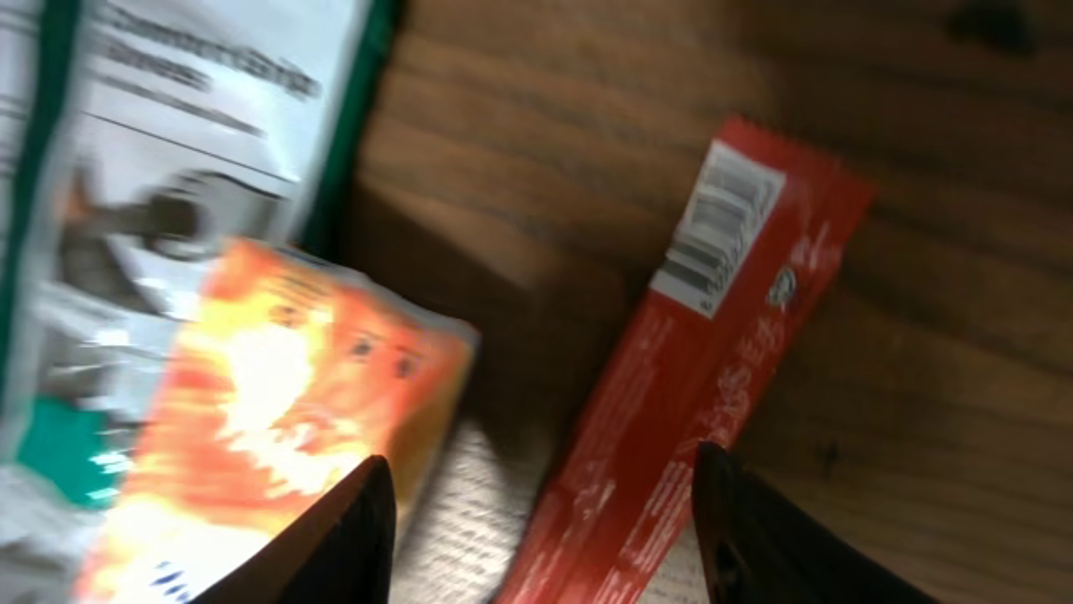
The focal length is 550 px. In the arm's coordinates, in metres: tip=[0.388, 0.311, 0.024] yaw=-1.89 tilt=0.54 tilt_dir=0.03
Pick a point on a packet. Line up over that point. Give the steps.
Packet: pixel (777, 202)
Going straight down, the gripper lands at: (545, 477)
Gap right in the picture ≈ 0.046 m
Gap up in the picture ≈ 0.055 m
Picture right, in the arm's axes = (cos(yaw), sin(yaw)) = (cos(-1.89), sin(-1.89)) = (-0.314, -0.949)
Picture up, in the arm's axes = (-sin(yaw), cos(yaw)) = (0.949, -0.314)
Move = gap right × picture right + gap up × picture up = 0.046 × (-0.314, -0.949) + 0.055 × (0.949, -0.314) = (0.038, -0.061) m
Goal = tip + move = (0.388, 0.311) + (0.038, -0.061) = (0.426, 0.250) m
Distance to move = √(0.038² + (-0.061)²) = 0.072 m
Lined up to begin with (within 0.02 m)? 0.072 ≥ 0.02, so no
